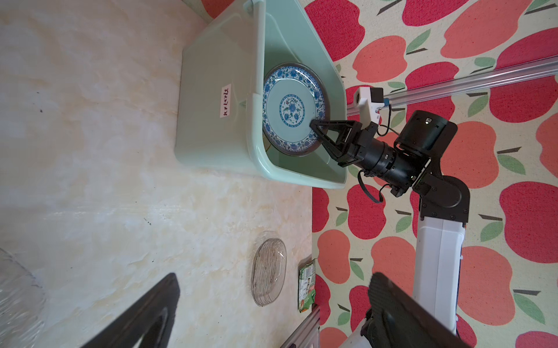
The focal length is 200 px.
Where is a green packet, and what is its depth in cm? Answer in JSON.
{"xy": [307, 276], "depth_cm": 66.1}
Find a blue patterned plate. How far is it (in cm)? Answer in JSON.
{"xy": [295, 98], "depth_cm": 35.4}
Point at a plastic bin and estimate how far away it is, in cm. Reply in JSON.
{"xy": [262, 34], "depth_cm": 20.9}
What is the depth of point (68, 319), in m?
0.213
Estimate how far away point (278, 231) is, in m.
0.561
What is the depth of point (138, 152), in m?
0.276
